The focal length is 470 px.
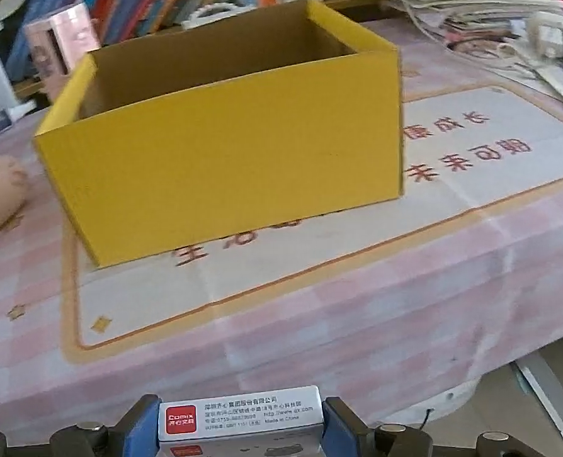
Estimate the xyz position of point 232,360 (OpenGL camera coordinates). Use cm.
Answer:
(-3.0, -8.1, -28.1)

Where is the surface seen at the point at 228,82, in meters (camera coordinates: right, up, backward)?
(-0.030, 0.088, -0.274)

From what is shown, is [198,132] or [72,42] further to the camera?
[72,42]

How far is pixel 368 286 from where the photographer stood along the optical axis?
0.291m

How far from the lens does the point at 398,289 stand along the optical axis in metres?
0.294

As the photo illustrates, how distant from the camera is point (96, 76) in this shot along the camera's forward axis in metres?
0.439

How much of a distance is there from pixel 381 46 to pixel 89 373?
0.285 meters

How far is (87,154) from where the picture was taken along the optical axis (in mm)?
282

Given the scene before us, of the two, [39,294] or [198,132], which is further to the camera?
[39,294]

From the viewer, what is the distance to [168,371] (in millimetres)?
272

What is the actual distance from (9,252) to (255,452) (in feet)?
1.180

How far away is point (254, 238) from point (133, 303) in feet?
0.320

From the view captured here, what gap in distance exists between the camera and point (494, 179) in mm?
364

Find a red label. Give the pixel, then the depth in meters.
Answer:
(181, 420), 0.115 meters

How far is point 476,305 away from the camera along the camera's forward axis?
0.331 metres

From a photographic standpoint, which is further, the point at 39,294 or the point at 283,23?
the point at 283,23

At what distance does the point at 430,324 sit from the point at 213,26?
34.7 cm

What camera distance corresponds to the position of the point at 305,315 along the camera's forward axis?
0.282 meters
